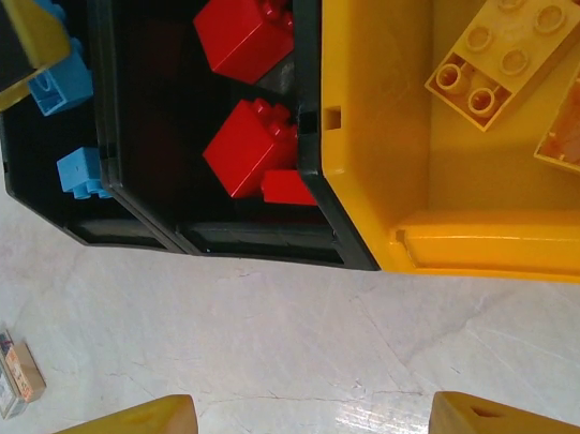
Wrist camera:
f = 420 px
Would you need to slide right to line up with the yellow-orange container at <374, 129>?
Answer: Yes
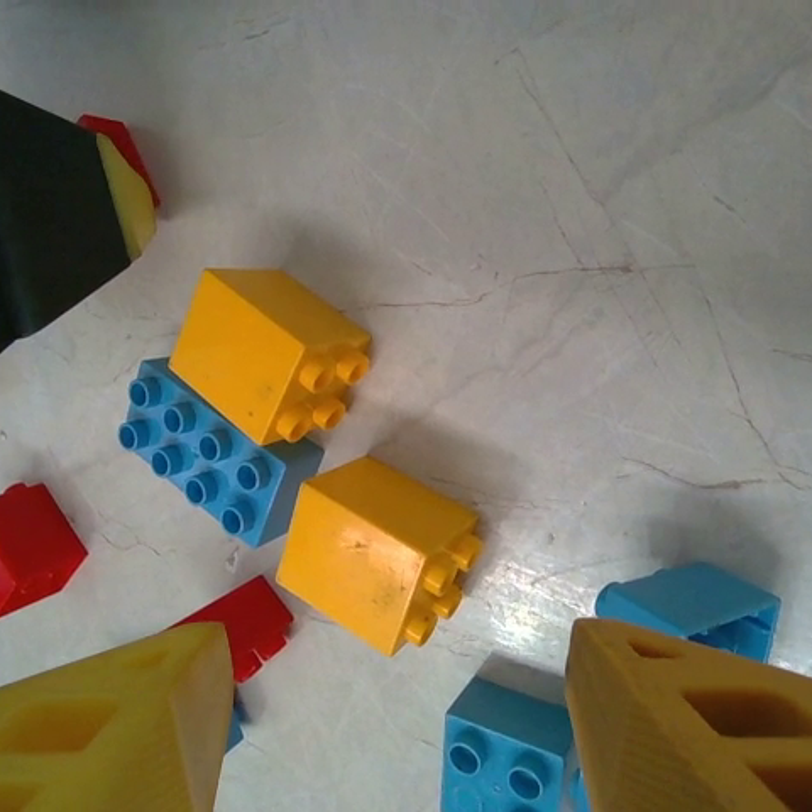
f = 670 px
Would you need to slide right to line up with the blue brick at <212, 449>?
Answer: No
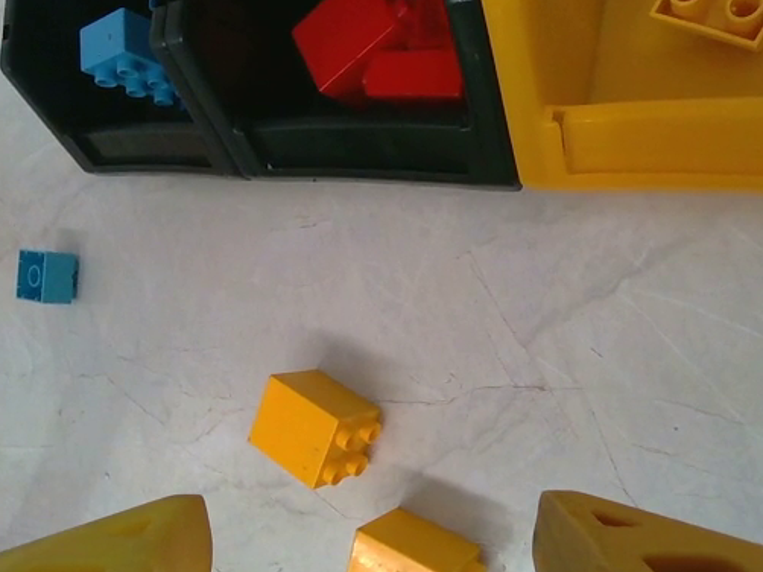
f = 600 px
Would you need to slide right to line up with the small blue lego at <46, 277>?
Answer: No
